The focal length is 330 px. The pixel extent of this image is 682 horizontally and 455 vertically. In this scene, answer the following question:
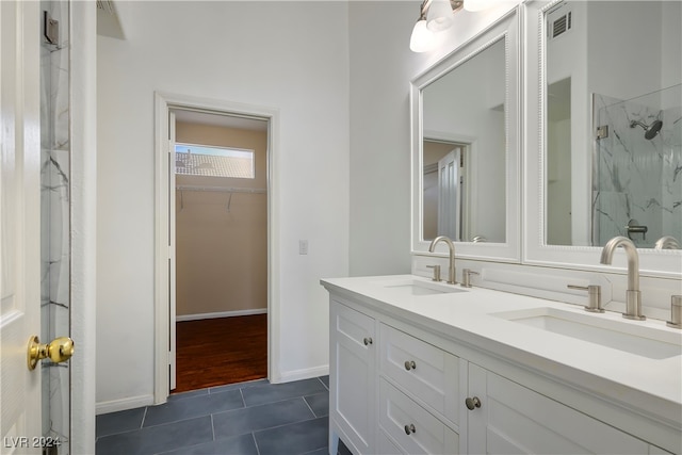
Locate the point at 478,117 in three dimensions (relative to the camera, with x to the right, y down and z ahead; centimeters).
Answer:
(66, -52, 158)

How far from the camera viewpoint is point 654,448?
1.71 ft

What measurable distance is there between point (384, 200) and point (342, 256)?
25.6 inches

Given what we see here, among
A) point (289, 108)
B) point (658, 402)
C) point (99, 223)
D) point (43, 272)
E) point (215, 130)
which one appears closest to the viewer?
point (658, 402)

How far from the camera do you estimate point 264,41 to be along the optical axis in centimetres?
249

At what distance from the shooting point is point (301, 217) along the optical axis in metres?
2.58

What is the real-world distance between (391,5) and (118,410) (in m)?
3.16

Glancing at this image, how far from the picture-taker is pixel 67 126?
1.04 meters

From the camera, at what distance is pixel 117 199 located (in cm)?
211

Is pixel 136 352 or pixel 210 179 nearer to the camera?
pixel 136 352

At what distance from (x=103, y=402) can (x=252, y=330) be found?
1802mm

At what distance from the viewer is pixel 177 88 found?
2.25 m

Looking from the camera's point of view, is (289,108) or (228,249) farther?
(228,249)

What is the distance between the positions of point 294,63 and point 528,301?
2322 millimetres

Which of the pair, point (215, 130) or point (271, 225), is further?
point (215, 130)

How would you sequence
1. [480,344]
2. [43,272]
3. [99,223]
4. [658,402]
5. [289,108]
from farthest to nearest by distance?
[289,108]
[99,223]
[43,272]
[480,344]
[658,402]

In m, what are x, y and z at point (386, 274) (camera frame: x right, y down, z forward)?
(0.31, 0.32, 2.28)

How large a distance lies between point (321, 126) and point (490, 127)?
1.46m

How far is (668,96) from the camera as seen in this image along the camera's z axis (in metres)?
0.94

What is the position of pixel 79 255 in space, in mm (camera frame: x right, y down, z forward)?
(-839, 89, 1063)

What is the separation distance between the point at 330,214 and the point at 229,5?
168cm

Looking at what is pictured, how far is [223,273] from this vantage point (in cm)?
435

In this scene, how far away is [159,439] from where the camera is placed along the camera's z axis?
1.81 m
